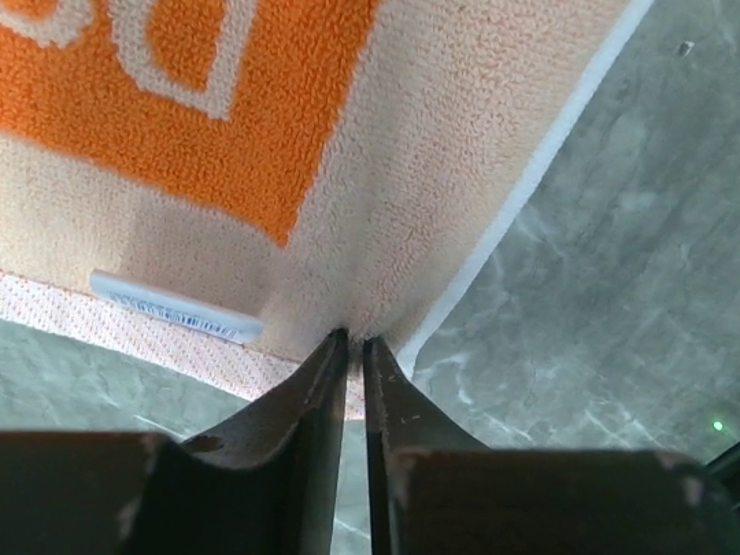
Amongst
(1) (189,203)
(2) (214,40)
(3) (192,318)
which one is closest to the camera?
(2) (214,40)

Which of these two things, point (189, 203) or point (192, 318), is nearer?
point (189, 203)

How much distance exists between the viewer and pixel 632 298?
144mm

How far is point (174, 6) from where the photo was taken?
0.091 meters

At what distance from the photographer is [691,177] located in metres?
0.121

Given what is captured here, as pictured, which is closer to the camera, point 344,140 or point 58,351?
point 344,140

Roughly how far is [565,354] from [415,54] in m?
0.100

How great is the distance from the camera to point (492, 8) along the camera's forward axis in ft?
0.309

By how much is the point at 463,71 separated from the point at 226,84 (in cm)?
4.4

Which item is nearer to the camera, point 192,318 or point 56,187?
point 56,187

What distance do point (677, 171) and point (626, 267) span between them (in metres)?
0.028

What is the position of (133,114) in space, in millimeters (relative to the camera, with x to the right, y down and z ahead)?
(-45, -31, 102)

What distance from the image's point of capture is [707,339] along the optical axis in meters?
0.156

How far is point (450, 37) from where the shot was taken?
0.097 meters

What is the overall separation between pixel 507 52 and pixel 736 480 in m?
0.196

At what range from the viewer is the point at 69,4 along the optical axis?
90 mm

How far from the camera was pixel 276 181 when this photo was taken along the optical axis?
113 millimetres

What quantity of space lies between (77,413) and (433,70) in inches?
5.85

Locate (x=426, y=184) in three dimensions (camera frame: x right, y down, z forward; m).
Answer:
(0.012, -0.020, 0.116)

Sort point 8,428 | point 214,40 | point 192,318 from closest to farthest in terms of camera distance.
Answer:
point 214,40 → point 192,318 → point 8,428

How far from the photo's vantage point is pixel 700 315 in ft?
0.490

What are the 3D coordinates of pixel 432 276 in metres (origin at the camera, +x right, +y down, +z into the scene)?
(0.016, 0.000, 0.133)

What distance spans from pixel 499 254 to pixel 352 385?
5.8 cm
